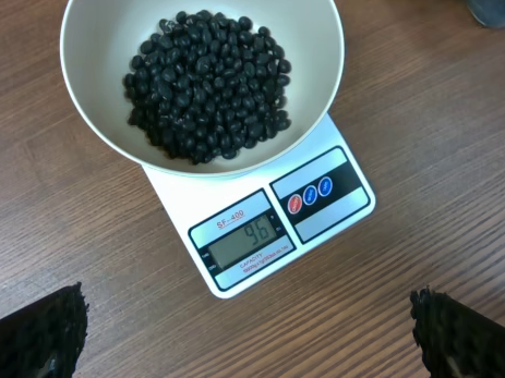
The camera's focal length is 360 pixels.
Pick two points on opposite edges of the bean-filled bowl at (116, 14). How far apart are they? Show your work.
Physical span ≈ 15.9 cm
Opposite edges: (65, 81), (339, 81)
Span in the image = 339 − 65 = 274 px
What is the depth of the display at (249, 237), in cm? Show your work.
Physical span ≈ 5.1 cm
Opposite edges: (214, 257), (271, 225)
Span in the image = √((271 − 214)² + (257 − 225)²) = 65 px
Depth = focal length × physical span / span in the image = 360 × 5.1 / 65 = 28.2 cm
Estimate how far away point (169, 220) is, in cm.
29.3
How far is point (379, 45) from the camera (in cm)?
33.4
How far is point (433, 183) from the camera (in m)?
0.316
